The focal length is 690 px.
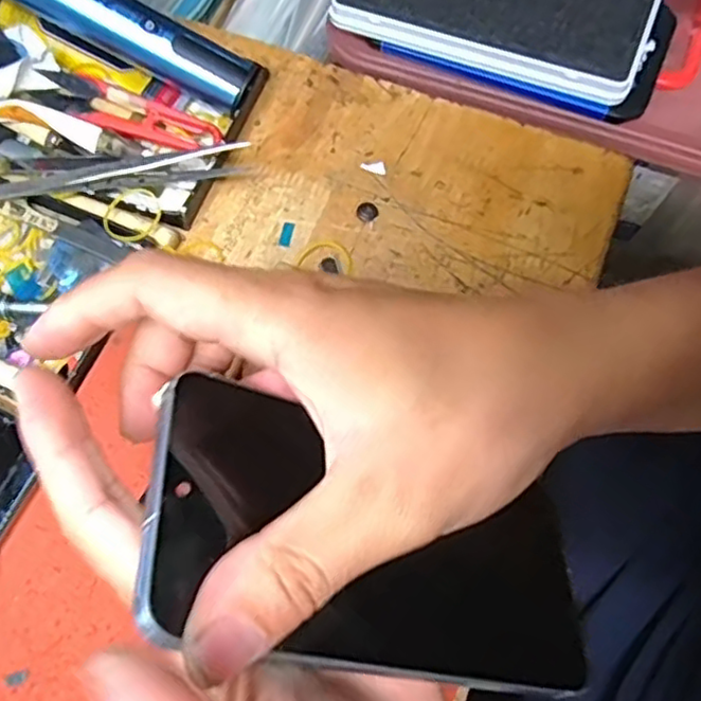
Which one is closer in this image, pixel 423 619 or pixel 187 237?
pixel 423 619

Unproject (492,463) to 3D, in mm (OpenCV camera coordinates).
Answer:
(36, 28, 179)

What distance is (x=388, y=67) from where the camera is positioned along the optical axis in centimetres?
43.1

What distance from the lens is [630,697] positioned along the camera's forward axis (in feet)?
1.27

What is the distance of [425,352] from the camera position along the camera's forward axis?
184 millimetres

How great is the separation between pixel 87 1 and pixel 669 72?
0.33m

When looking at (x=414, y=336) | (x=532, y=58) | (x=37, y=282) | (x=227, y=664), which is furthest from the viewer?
(x=532, y=58)

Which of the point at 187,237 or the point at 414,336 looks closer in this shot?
the point at 414,336

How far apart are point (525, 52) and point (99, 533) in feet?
1.14

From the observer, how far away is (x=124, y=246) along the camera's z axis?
0.34 m

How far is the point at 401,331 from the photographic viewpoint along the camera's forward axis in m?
0.19

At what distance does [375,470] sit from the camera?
17.5 cm

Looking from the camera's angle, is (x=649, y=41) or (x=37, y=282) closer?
(x=37, y=282)

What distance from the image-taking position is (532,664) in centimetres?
22.8

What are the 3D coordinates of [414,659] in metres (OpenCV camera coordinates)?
(0.018, 0.087, 0.201)

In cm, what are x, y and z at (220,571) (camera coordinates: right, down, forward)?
(-3.2, 5.4, 17.0)

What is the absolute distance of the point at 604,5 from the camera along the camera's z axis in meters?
0.42

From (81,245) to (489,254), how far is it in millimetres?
204

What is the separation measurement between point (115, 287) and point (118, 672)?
0.10 meters

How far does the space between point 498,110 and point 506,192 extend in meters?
0.09

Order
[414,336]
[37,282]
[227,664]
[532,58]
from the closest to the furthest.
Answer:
[227,664], [414,336], [37,282], [532,58]

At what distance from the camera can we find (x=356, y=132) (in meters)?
0.38
